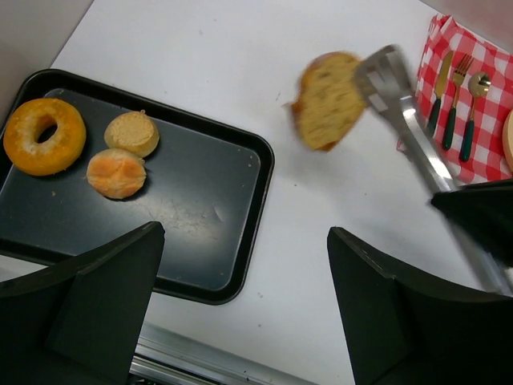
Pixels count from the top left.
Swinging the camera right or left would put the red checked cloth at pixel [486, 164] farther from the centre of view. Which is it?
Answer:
left
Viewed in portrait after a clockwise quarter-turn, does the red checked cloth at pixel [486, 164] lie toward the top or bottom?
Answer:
bottom
